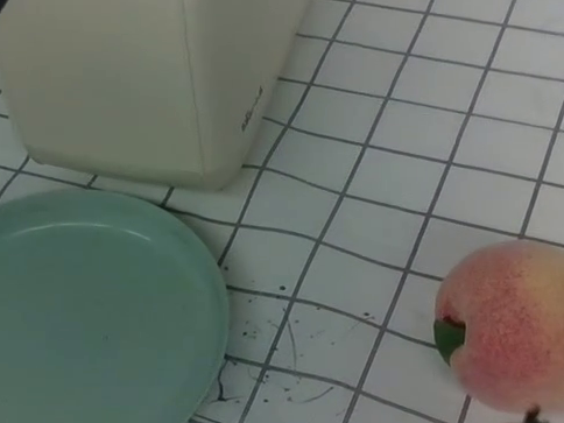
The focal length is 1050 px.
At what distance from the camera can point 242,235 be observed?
0.59m

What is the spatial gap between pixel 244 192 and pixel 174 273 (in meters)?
0.07

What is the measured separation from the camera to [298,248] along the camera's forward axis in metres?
0.57

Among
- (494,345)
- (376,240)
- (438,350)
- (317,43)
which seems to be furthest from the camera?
(317,43)

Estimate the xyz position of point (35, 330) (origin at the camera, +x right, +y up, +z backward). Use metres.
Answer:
(-0.129, -0.062, -0.543)

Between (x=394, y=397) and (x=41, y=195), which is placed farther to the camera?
(x=41, y=195)

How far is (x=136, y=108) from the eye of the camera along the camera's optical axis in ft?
1.77

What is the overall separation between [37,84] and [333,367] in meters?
0.21

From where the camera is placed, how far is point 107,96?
53.8cm

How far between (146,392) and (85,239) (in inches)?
4.30

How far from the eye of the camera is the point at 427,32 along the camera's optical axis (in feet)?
2.25

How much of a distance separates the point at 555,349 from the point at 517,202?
148 millimetres

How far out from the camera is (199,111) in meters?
0.53

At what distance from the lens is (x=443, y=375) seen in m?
0.52

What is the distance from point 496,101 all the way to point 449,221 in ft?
0.32

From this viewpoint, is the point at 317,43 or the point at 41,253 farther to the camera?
the point at 317,43

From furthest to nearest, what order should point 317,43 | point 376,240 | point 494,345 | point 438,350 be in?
point 317,43 → point 376,240 → point 438,350 → point 494,345

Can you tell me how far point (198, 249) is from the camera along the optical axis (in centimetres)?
56.0

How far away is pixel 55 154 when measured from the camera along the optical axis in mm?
588

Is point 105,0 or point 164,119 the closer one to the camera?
point 105,0

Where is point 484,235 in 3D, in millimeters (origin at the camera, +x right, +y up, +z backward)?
(106, -13, -575)

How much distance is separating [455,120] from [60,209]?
9.24 inches

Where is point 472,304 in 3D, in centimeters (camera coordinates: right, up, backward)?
(8.2, -4.1, -47.1)
